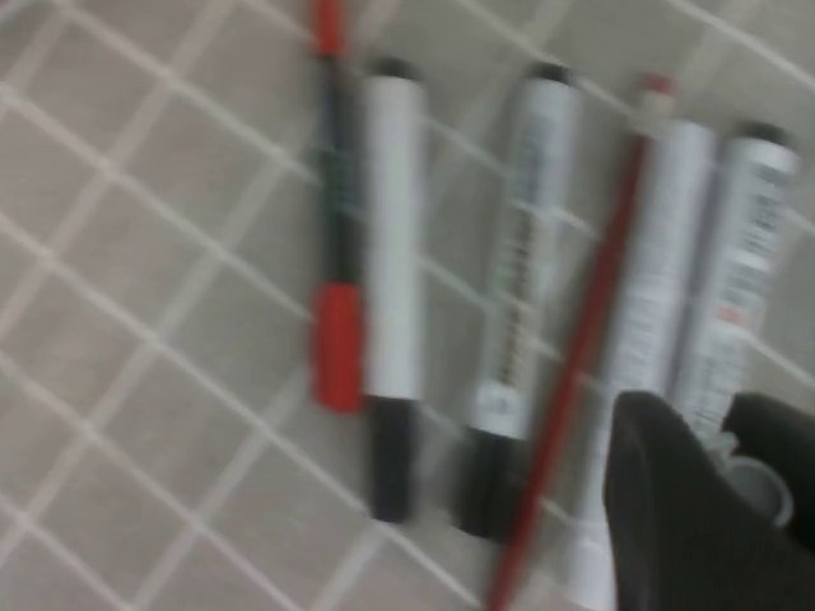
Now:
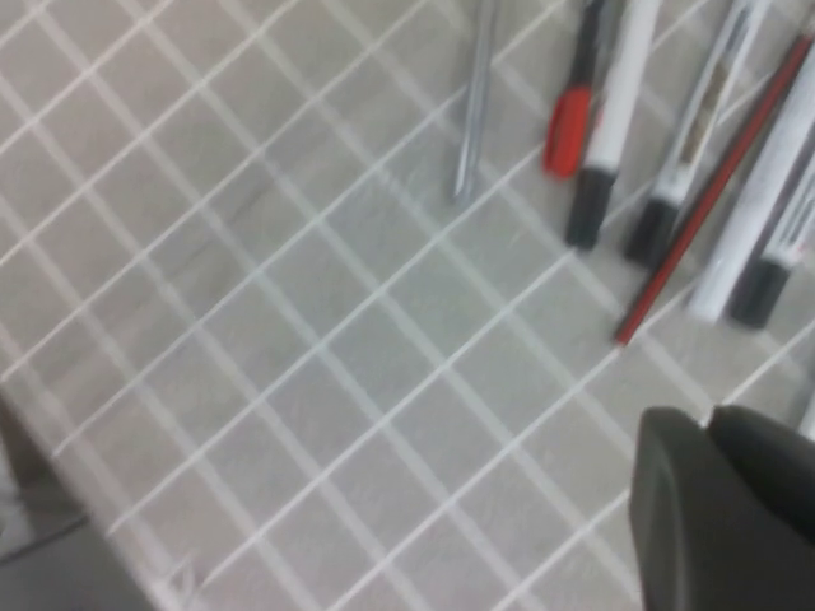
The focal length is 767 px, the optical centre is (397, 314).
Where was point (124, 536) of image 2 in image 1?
out of view
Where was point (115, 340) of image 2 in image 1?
out of view
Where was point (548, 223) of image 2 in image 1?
[343, 480]
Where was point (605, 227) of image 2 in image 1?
[425, 469]
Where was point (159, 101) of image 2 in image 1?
out of view
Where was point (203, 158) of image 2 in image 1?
out of view
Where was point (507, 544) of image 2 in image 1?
out of view
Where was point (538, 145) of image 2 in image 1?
[310, 362]
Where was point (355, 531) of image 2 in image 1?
out of view
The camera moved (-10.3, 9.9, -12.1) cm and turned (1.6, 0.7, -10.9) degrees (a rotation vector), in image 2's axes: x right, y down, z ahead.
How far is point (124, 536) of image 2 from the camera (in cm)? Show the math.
In image 1: out of view, so can't triangulate
Depth by eye ≈ 36.5 cm
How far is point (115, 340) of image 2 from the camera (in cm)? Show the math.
In image 1: out of view, so can't triangulate
Depth by eye ≈ 38.1 cm
